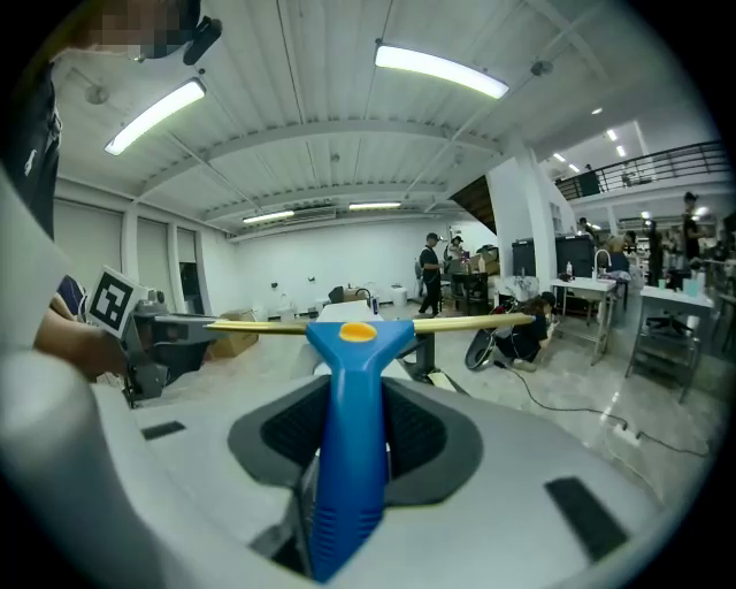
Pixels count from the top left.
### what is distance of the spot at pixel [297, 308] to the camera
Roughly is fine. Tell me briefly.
Roughly 491cm.

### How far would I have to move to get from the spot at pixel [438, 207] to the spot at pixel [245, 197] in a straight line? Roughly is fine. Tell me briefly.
About 472cm apart.

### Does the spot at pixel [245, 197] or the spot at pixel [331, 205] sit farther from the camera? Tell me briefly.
That's the spot at pixel [331, 205].

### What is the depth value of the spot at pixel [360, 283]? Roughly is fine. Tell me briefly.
About 497cm.

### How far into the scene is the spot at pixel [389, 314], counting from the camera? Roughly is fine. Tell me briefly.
Estimated at 406cm.

